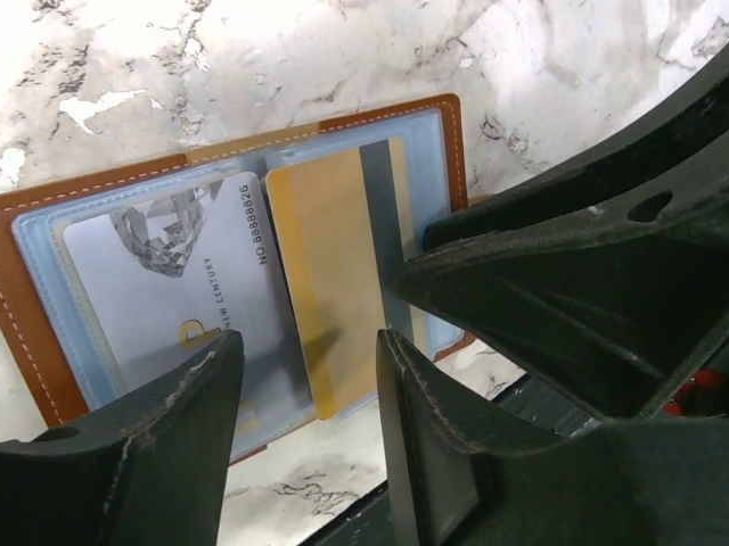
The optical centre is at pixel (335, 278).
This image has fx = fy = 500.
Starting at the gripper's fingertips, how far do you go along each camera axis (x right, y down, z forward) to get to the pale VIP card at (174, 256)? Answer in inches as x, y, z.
(-1.5, -1.0, -0.3)

